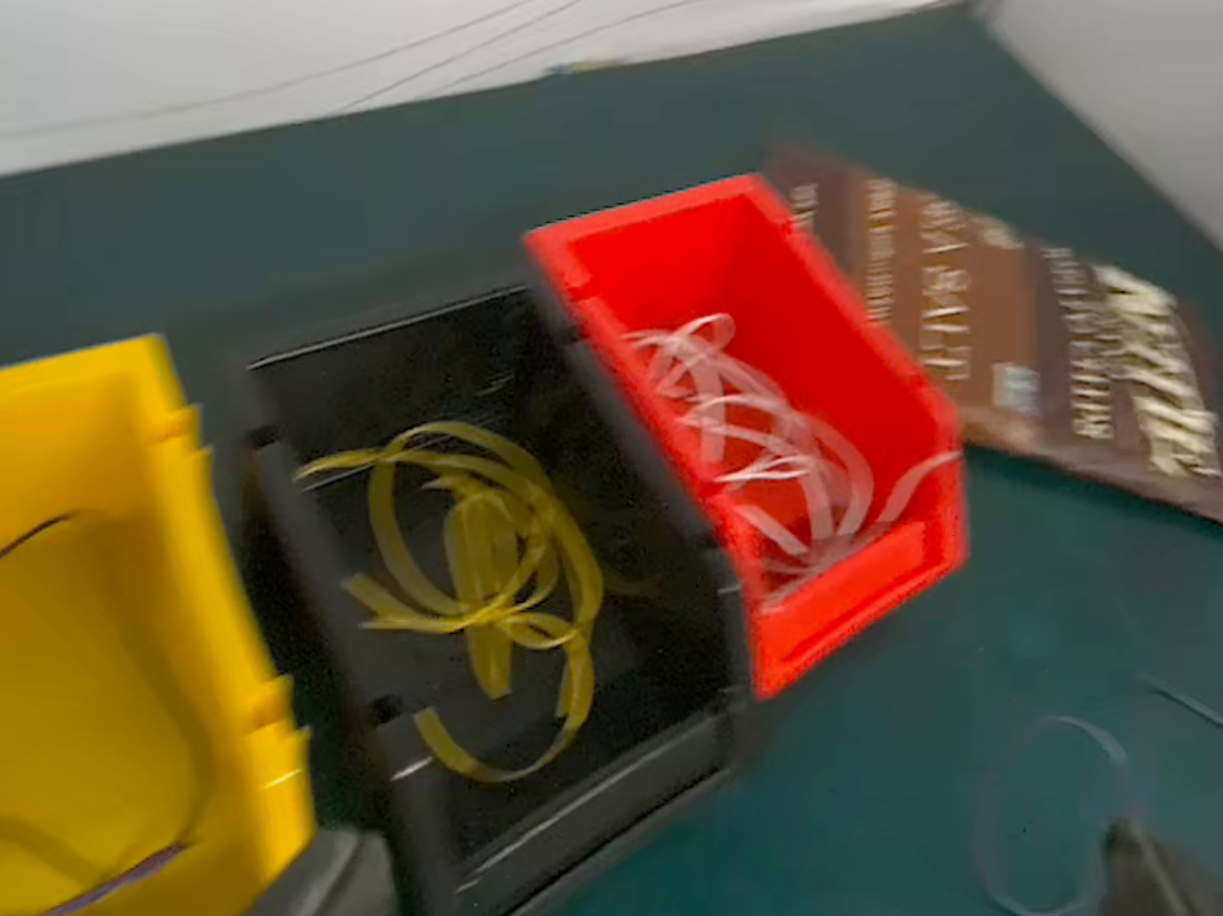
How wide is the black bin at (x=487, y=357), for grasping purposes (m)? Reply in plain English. To fit around the black bin at (x=487, y=357), the fingers should spread 0.120 metres.
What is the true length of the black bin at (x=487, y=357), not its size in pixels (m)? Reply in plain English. The longest visible dimension of the black bin at (x=487, y=357) is 0.180 metres.
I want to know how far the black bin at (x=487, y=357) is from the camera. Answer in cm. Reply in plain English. The range from the camera to the black bin at (x=487, y=357) is 40.3 centimetres.
